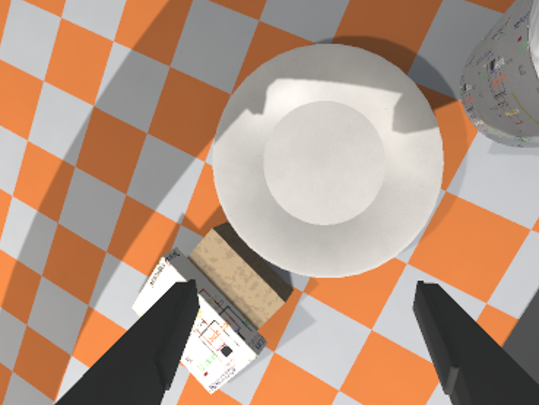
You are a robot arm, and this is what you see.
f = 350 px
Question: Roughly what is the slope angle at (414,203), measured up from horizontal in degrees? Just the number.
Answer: 19

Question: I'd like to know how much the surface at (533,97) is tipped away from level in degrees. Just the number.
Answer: 90

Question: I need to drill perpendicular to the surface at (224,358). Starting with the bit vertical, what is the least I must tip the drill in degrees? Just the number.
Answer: 19

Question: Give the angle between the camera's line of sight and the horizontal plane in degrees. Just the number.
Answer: 70

